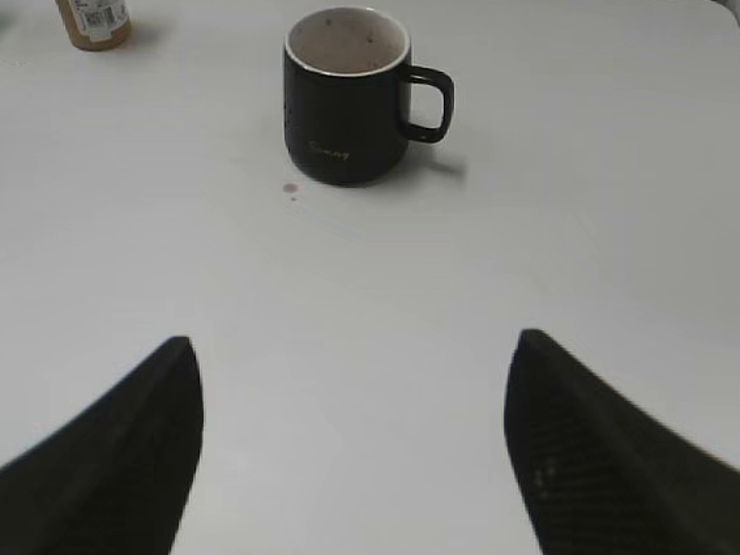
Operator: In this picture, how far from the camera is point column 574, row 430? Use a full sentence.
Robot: In this image, the depth of point column 574, row 430 is roughly 3.7 inches.
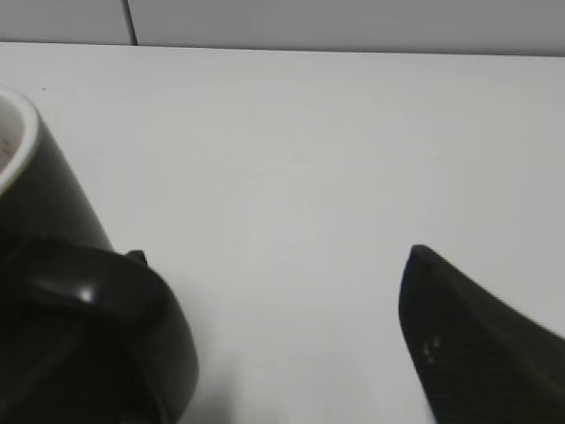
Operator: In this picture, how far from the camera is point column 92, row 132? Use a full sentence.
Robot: In this image, the depth of point column 92, row 132 is roughly 10.1 inches.
